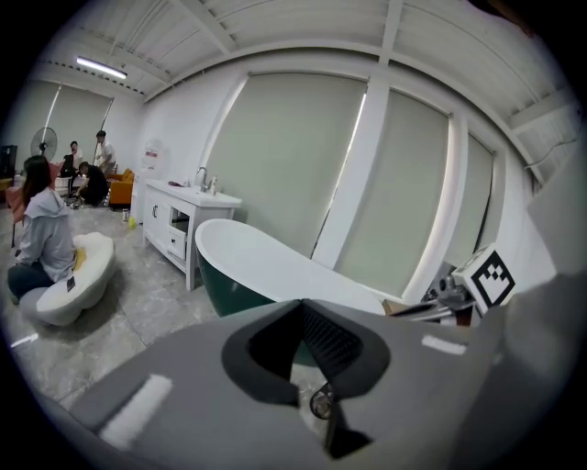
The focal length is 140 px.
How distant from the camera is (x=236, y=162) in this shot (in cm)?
138.2

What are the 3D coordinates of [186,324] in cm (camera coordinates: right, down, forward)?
(-73.7, 61.8, 68.7)

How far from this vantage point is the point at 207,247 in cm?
70.2

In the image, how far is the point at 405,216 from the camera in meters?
1.094

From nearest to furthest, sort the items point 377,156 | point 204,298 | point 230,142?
point 204,298 → point 377,156 → point 230,142

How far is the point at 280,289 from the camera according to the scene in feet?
3.615

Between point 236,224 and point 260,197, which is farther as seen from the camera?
point 260,197

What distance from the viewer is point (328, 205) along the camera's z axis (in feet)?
3.987

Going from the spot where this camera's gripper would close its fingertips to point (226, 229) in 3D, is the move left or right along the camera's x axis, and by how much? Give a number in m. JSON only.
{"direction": "left", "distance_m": 0.520}

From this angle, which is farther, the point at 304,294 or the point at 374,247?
the point at 374,247

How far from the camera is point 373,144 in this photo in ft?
3.129

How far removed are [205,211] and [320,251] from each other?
0.960 m

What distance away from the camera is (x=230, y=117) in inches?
52.57

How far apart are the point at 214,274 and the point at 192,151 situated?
1739 millimetres

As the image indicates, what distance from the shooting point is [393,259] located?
3.827ft

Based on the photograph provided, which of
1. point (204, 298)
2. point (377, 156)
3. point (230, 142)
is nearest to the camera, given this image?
point (204, 298)

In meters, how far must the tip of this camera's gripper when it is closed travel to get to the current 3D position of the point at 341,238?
1.053

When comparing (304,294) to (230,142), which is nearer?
(304,294)

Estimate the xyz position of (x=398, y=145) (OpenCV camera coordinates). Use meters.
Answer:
(0.994, -0.851, 1.021)

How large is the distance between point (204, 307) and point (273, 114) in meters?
1.962

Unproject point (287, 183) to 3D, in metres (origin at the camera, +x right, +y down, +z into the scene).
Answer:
(-0.079, -0.481, 1.279)

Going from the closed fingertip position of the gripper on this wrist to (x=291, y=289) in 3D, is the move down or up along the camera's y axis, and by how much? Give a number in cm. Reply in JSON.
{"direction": "down", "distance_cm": 41.0}

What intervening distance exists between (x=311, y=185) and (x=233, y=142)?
1.077 metres

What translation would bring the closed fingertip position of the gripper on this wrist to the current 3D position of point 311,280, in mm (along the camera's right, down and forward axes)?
(117, 324, 956)

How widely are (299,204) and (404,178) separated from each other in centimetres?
104.7

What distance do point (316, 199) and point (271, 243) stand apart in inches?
22.46

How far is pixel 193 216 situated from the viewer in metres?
0.829
